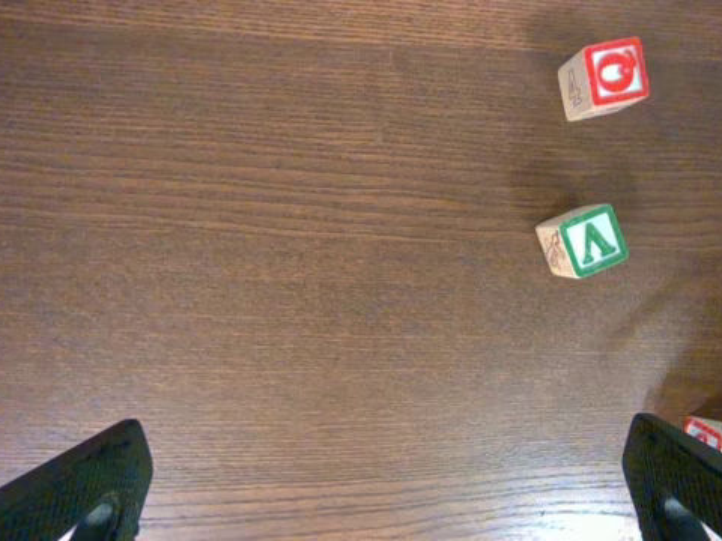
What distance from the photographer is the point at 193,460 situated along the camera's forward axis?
10.66 inches

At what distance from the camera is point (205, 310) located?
267mm

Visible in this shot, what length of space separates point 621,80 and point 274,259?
198mm

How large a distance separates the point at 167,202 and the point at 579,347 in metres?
0.240

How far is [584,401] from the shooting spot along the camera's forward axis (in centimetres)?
27.2

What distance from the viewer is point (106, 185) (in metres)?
0.263

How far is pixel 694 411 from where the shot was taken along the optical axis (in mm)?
273

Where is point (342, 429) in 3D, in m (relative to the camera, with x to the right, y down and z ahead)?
(-0.010, 0.088, 0.271)

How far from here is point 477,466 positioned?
27.3 cm

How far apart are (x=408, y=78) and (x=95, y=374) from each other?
23.1 cm

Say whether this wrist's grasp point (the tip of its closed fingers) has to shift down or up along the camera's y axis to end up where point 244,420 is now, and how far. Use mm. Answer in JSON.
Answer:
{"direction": "down", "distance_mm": 48}

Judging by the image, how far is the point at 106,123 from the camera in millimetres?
262

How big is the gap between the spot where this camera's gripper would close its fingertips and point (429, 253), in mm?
180

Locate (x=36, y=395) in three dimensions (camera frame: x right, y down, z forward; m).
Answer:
(-0.172, 0.067, 0.268)

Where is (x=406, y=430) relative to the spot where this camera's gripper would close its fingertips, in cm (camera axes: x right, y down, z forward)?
(2.1, 5.6, 17.6)

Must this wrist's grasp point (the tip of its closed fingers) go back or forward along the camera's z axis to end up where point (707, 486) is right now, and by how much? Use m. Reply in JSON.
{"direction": "back", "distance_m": 0.027}

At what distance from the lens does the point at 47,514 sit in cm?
7.1

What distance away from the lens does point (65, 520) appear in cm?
7.4

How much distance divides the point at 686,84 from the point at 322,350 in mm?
254

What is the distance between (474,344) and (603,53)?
16.3cm

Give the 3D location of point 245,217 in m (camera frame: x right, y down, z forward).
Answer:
(-0.061, -0.028, 0.265)
